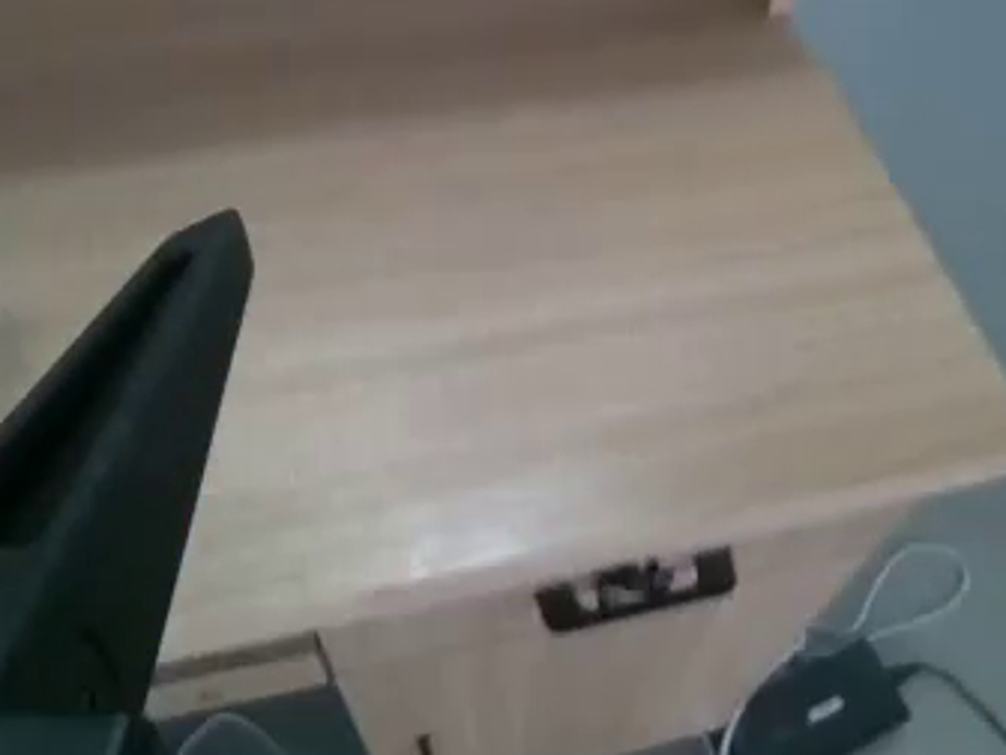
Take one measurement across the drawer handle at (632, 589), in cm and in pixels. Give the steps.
Real size ~ 10.7 cm
Endpoints: (539, 612), (731, 565)
Size in the image = sqrt((731 - 539)**2 + (612 - 565)**2) = 198 px
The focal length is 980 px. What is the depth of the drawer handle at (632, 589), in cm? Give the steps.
Depth = focal length * real size / size in the image = 980 * 10.7 / 198 = 53.0 cm
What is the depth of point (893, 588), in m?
1.26
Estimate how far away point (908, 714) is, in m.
1.15
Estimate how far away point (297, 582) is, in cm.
41.1
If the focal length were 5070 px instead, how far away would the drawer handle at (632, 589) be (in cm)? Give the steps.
Depth = focal length * real size / size in the image = 5070 * 10.7 / 198 = 274.0 cm
